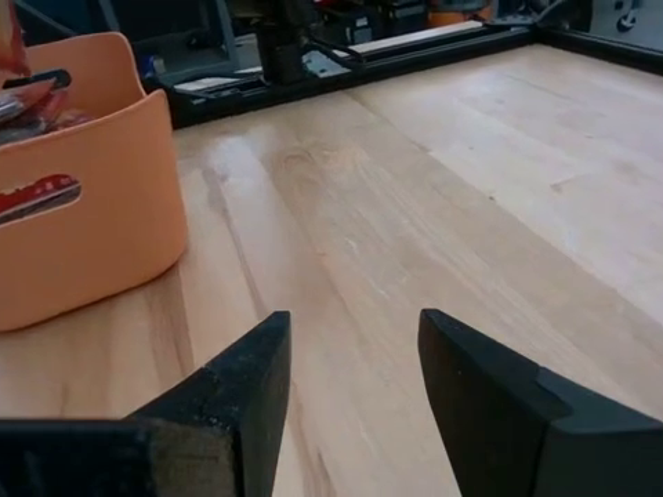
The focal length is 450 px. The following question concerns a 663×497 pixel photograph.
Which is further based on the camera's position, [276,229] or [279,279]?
[276,229]

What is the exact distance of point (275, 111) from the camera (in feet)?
1.76

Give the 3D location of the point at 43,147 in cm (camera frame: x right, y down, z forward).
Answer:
(-14.0, -5.0, 21.0)

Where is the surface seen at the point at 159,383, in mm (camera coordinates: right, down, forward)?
(-92, 72, 233)

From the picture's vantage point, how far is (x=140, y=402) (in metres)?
0.22

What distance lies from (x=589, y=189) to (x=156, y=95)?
306mm

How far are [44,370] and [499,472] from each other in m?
0.26

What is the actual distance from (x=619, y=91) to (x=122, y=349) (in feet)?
1.72

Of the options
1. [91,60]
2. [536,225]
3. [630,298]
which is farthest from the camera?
[91,60]

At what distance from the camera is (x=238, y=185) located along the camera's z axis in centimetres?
39.8

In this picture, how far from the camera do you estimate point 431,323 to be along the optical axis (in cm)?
9.8

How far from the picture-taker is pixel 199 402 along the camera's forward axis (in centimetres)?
6.1

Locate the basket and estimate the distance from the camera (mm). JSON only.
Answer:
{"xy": [31, 207], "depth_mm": 228}

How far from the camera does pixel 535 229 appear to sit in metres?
0.31

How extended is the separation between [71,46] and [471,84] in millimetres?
430

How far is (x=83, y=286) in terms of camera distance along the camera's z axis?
26.9 centimetres

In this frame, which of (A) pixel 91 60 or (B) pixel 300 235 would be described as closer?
(B) pixel 300 235

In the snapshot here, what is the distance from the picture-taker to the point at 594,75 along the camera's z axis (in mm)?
518
